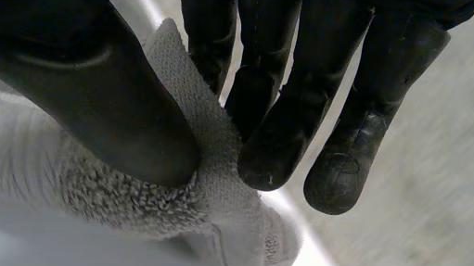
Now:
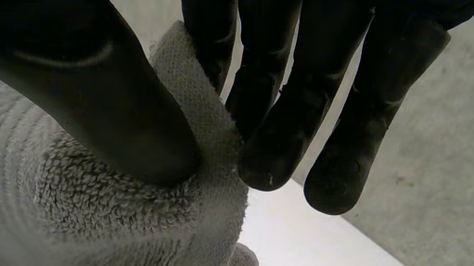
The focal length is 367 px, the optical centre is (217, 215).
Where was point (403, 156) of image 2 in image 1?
[427, 230]
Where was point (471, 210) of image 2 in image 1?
out of view
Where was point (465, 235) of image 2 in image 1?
out of view
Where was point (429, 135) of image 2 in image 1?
[462, 218]
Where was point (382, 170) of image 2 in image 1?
[400, 237]
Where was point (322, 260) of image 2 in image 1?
out of view
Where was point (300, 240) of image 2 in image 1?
out of view
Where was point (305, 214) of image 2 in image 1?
[311, 260]
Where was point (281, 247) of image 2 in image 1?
out of view
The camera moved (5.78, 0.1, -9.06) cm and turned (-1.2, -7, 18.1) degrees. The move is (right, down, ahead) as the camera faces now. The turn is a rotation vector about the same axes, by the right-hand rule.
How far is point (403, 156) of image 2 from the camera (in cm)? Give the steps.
Match in image 1: (427, 230)
Lens distortion: small
Without the rotation = (427, 230) rotated by (1.2, 7, -18.1) degrees = (483, 144)
Disparity in x = 483 - 403 = 80 px
Pixels from centre = 483 - 217 = 266 px
Depth = (focal length · move right - pixels from centre · move ahead) / disparity = (367 · 5.78 - 266 · (-9.06)) / 80 = (2121.26 - (-2409.96)) / 80 = 4531.22 / 80 = 56.6 cm
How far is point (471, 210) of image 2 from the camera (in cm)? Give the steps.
Match in image 1: out of view, so can't triangulate
Depth ≈ 53.6 cm
